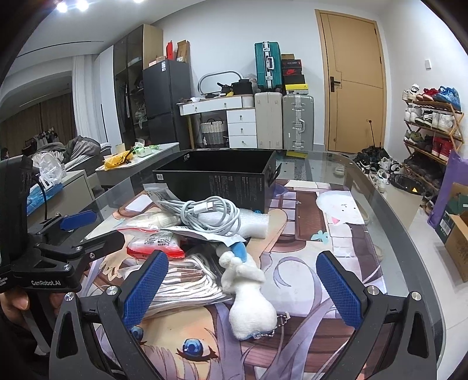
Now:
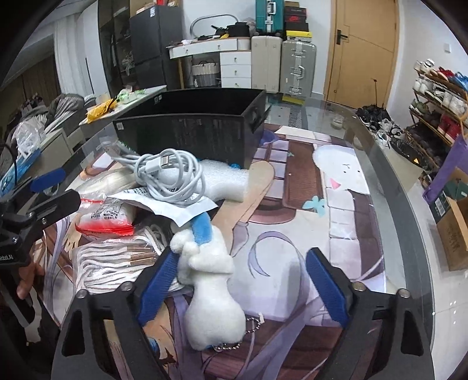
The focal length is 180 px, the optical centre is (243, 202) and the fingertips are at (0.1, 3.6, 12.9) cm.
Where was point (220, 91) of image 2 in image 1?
[240, 152]
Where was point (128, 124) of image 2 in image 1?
[167, 176]
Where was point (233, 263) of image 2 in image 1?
[264, 276]
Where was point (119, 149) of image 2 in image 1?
[165, 195]
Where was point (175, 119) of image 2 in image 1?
[211, 175]
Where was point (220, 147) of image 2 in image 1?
[246, 197]
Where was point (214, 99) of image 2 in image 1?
[235, 159]
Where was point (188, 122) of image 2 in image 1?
[222, 178]
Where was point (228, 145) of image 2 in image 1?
[252, 196]
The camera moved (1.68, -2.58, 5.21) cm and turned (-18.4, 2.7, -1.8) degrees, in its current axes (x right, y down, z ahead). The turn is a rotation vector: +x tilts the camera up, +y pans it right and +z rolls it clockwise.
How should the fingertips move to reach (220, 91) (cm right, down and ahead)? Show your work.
Match in image 1: (240, 152)
Lens distortion: too large to triangulate
Estimated depth ≈ 22.5 cm
Right of the camera ≈ -3.2 cm
Down from the camera ≈ -16.3 cm
From the fingertips = (right, down, depth) - fingertips = (-3.2, -16.3, 22.5) - (0.1, 3.6, 12.9) = (-3.3, -19.9, 9.6) cm
Between the fingers? no
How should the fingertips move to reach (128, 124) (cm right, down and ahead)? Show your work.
Match in image 1: (167, 176)
Lens distortion: too large to triangulate
Estimated depth ≈ 17.0 cm
Right of the camera ≈ -13.9 cm
Down from the camera ≈ -9.4 cm
From the fingertips = (right, down, depth) - fingertips = (-13.9, -9.4, 17.0) - (0.1, 3.6, 12.9) = (-14.0, -13.0, 4.1) cm
Between the fingers? no
